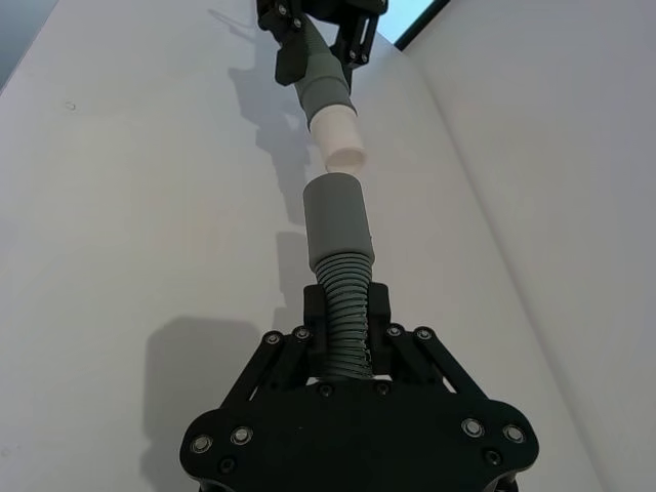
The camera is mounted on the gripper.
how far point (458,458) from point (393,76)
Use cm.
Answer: 66.0 cm
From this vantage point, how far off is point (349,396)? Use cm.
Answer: 11.8 cm
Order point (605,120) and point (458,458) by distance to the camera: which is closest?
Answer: point (458,458)
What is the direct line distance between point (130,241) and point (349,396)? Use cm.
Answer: 13.8 cm
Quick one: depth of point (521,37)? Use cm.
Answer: 64.3 cm
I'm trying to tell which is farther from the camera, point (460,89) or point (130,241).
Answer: point (460,89)
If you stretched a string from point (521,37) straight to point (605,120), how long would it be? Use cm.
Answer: 23.9 cm
